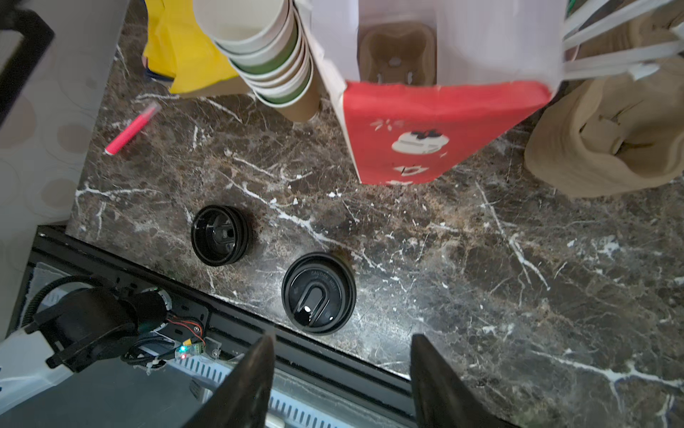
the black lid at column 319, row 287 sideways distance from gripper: 1.0 inches to the left
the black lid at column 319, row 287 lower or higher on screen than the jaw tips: higher
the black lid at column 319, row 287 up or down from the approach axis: down
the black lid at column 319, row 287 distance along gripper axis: 5.6 inches
